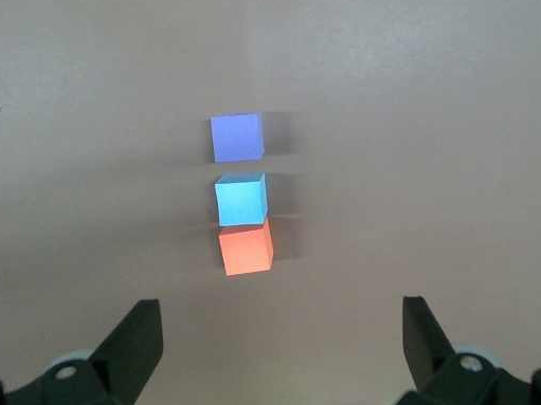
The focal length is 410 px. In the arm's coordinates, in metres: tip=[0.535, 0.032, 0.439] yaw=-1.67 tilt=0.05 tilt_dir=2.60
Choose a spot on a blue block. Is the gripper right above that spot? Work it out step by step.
Blue block: at (241, 199)
Spot straight below the gripper: (305, 149)
Gap right in the picture ≈ -0.084 m
Gap up in the picture ≈ -0.058 m
Picture right, in the arm's axes = (cos(yaw), sin(yaw)) = (cos(-1.67), sin(-1.67)) = (-0.099, -0.995)
Picture up, in the arm's axes = (-sin(yaw), cos(yaw)) = (0.995, -0.099)
Move = gap right × picture right + gap up × picture up = -0.084 × (-0.099, -0.995) + (-0.058) × (0.995, -0.099) = (-0.049, 0.089) m
Goal = tip + move = (0.535, 0.032) + (-0.049, 0.089) = (0.486, 0.121) m
Length of the move = √((-0.049)² + 0.089²) = 0.102 m
Lined up (within 0.02 m)? 0.102 ≥ 0.02, so no
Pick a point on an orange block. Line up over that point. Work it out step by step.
Orange block: at (247, 250)
Spot straight below the gripper: (305, 149)
Gap right in the picture ≈ -0.081 m
Gap up in the picture ≈ -0.130 m
Picture right, in the arm's axes = (cos(yaw), sin(yaw)) = (cos(-1.67), sin(-1.67)) = (-0.099, -0.995)
Picture up, in the arm's axes = (-sin(yaw), cos(yaw)) = (0.995, -0.099)
Move = gap right × picture right + gap up × picture up = -0.081 × (-0.099, -0.995) + (-0.130) × (0.995, -0.099) = (-0.121, 0.093) m
Goal = tip + move = (0.535, 0.032) + (-0.121, 0.093) = (0.414, 0.125) m
Length of the move = √((-0.121)² + 0.093²) = 0.153 m
Lined up before moving (within 0.02 m)? 0.153 ≥ 0.02, so no
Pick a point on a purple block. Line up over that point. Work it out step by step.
Purple block: at (237, 136)
Spot straight below the gripper: (305, 149)
Gap right in the picture ≈ -0.086 m
Gap up in the picture ≈ 0.027 m
Picture right, in the arm's axes = (cos(yaw), sin(yaw)) = (cos(-1.67), sin(-1.67)) = (-0.099, -0.995)
Picture up, in the arm's axes = (-sin(yaw), cos(yaw)) = (0.995, -0.099)
Move = gap right × picture right + gap up × picture up = -0.086 × (-0.099, -0.995) + 0.027 × (0.995, -0.099) = (0.035, 0.083) m
Goal = tip + move = (0.535, 0.032) + (0.035, 0.083) = (0.570, 0.115) m
Length of the move = √(0.035² + 0.083²) = 0.090 m
Lined up before moving (within 0.02 m)? 0.090 ≥ 0.02, so no
